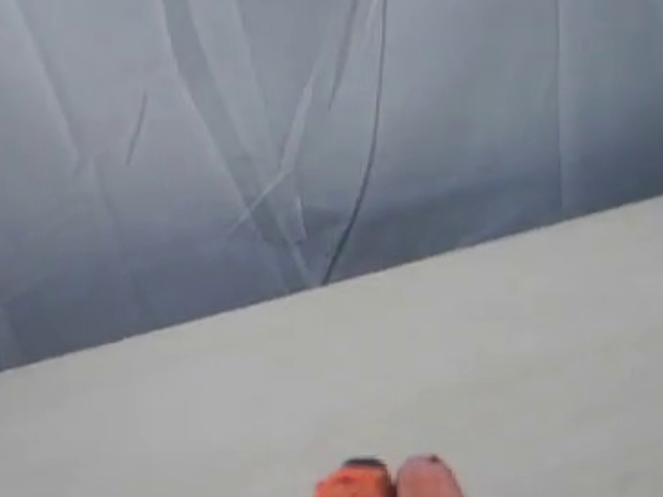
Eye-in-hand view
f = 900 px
[request] Pixel (261, 121) is how far from the camera in centimeters?
[reply] about 74.3 centimetres
[request] Compare the depth of pixel (46, 180) and pixel (441, 246). Which is farther?
[reply] pixel (441, 246)
[request] Please tell me the depth of pixel (590, 65) as seen from the camera. Use centimeters.
[reply] about 78.7 centimetres
[request] Please tell me the depth of pixel (406, 28) as seen from the camera. Use centimeters.
[reply] about 73.4 centimetres
[request] Let me know the depth of pixel (241, 217). Use centimeters.
[reply] about 77.7 centimetres
